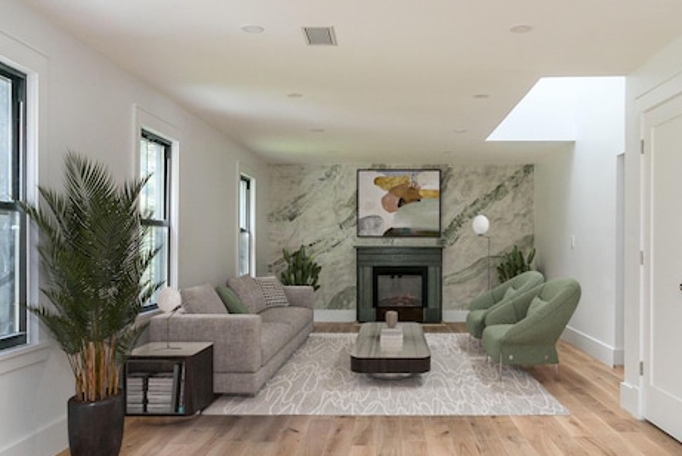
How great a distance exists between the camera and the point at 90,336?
3.09 meters

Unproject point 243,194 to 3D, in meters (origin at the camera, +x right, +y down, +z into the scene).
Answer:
(-1.30, -0.44, 7.86)

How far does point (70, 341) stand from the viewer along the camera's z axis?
10.1 ft

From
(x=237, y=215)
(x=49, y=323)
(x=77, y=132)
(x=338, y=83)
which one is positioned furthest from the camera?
(x=237, y=215)

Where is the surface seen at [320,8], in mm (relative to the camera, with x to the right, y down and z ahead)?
(-103, -1162, 3078)

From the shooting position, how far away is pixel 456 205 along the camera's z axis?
342 inches

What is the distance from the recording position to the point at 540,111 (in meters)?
6.70

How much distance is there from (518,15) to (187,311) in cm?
341

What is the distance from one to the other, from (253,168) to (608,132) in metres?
4.53

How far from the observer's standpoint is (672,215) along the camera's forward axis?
3.40 m

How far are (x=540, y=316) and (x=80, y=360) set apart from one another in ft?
11.2

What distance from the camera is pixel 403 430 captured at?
12.0 ft

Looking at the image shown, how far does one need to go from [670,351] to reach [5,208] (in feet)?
12.7

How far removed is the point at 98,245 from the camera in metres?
3.05

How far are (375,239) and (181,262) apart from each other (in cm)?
404

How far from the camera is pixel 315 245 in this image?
893 centimetres

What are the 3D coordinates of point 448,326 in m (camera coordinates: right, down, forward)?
(1.58, 1.44, 8.19)

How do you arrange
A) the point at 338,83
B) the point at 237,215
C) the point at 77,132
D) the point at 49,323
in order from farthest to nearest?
the point at 237,215
the point at 338,83
the point at 77,132
the point at 49,323

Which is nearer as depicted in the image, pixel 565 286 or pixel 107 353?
pixel 107 353

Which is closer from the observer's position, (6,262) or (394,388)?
(6,262)

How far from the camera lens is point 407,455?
3.20 meters

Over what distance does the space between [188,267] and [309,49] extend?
2.64 metres
